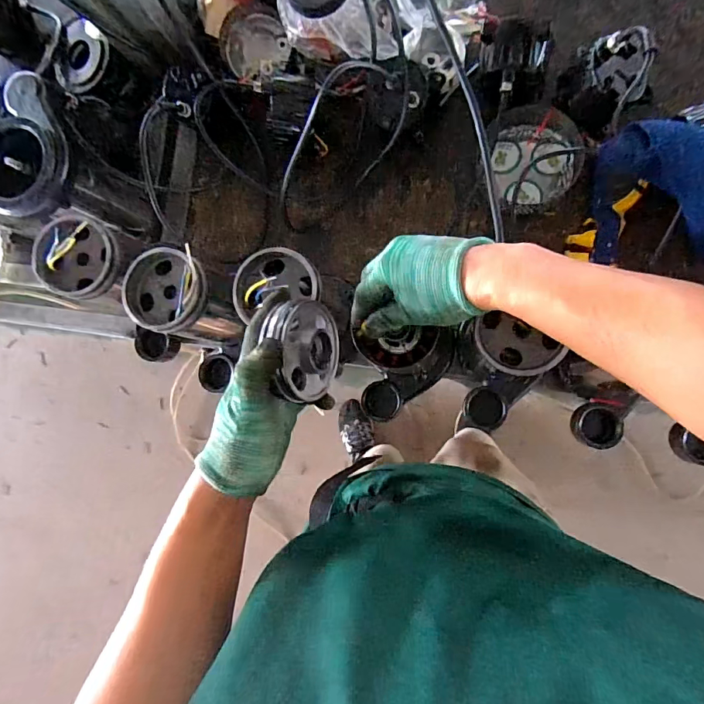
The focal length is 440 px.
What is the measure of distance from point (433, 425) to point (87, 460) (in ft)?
4.32

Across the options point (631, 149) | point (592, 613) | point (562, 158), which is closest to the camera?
point (592, 613)

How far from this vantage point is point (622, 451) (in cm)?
112.5

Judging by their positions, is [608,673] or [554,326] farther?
[554,326]

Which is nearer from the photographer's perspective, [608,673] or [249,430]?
[608,673]

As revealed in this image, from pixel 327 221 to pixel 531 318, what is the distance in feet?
1.37

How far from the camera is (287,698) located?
0.726 ft

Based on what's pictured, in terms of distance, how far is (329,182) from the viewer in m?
0.66

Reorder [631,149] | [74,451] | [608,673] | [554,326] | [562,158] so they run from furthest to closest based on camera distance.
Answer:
[74,451] > [562,158] > [631,149] > [554,326] > [608,673]

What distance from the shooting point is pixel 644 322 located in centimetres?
26.3

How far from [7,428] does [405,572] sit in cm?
202.6

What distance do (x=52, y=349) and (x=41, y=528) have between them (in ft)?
2.53

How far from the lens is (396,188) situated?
63.5 cm

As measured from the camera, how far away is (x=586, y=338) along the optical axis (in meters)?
0.29

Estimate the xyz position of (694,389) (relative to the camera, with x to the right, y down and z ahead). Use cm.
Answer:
(21.7, 2.4, 26.1)

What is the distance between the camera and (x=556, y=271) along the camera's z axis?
0.986 ft

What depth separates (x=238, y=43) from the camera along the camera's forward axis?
0.67 m

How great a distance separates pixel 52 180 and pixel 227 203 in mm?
219

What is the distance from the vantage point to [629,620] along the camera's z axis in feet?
0.72

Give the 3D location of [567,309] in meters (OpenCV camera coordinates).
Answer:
(0.150, -0.029, 0.292)

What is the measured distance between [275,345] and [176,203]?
1.556 feet

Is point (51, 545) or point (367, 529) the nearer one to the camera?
point (367, 529)

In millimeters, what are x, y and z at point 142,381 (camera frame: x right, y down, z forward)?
(-729, 105, 1607)
